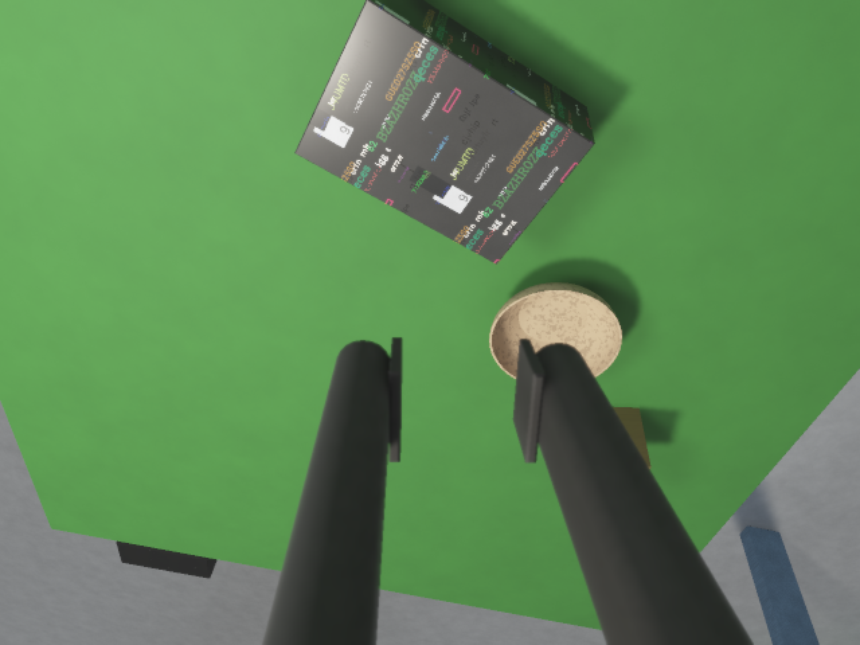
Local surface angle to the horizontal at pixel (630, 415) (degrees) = 90 degrees
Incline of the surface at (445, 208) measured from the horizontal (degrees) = 0 degrees
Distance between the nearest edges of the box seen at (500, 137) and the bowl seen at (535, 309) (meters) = 0.047 m
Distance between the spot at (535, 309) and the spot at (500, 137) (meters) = 0.179 m
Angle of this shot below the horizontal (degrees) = 50 degrees
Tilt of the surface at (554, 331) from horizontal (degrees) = 0 degrees
